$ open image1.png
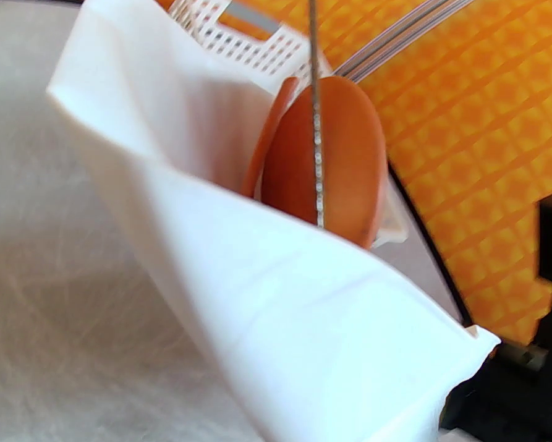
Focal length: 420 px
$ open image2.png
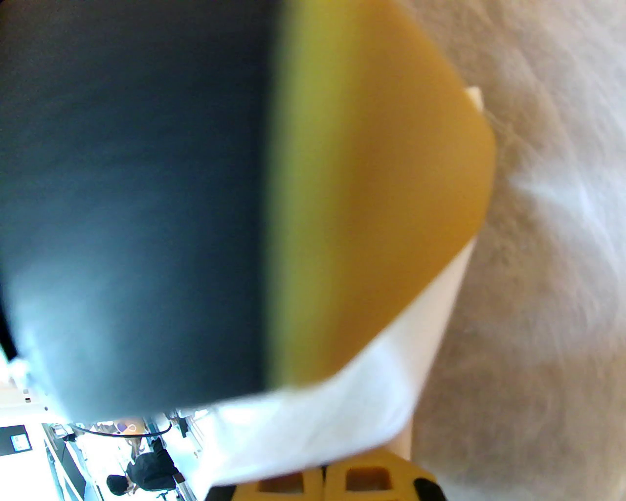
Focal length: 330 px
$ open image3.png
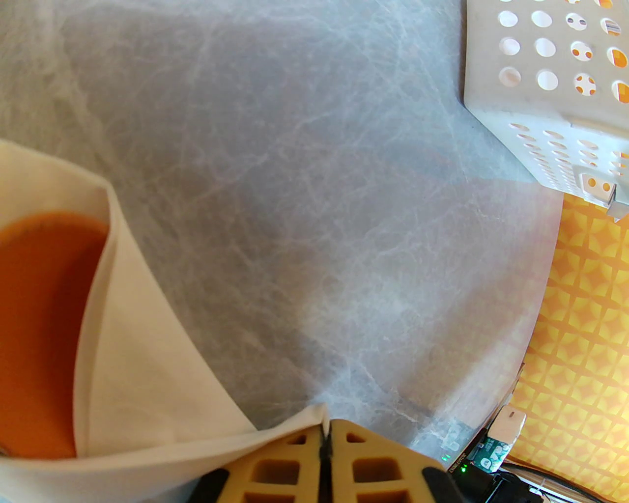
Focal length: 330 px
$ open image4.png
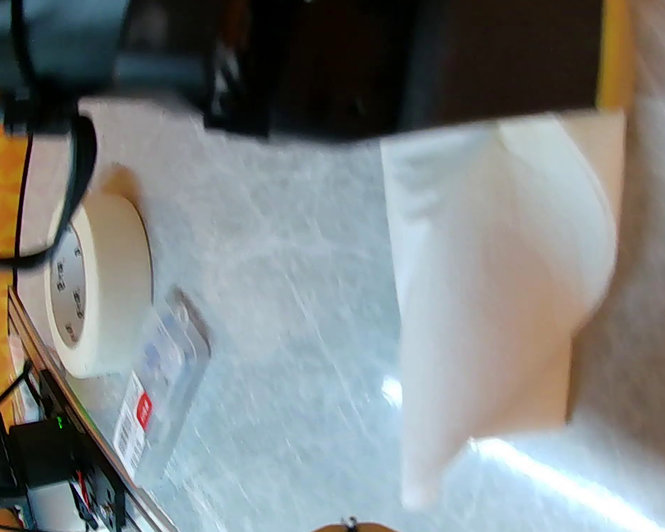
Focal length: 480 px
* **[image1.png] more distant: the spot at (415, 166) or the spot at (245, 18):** the spot at (415, 166)
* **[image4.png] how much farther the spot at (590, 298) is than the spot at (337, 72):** 4.3 cm
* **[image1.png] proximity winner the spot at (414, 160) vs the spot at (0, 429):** the spot at (0, 429)
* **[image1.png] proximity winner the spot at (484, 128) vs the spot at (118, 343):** the spot at (118, 343)
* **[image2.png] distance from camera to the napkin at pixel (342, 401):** 8.4 cm
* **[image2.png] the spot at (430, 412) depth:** 7.6 cm
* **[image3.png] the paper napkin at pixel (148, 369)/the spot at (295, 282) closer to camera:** the paper napkin at pixel (148, 369)
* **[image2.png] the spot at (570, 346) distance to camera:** 4.7 cm
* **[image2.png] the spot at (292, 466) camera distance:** 6.8 cm
